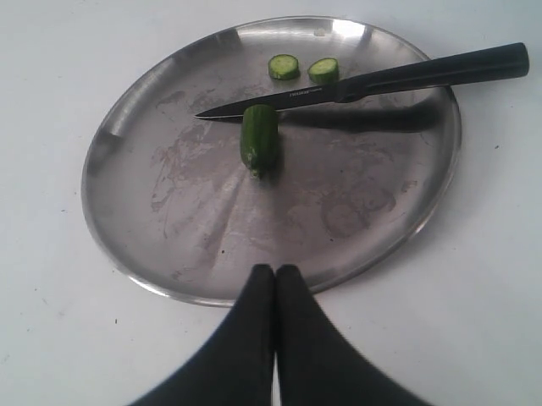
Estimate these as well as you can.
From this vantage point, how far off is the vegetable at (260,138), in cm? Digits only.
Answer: 26.6
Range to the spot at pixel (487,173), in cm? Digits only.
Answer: 23.9
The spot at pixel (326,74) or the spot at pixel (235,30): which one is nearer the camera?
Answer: spot at pixel (326,74)
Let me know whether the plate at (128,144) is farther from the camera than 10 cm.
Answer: yes
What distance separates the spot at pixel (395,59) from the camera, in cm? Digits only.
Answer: 31.3
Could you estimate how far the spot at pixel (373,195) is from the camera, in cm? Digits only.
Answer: 24.4
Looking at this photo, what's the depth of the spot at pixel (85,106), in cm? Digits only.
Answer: 36.1
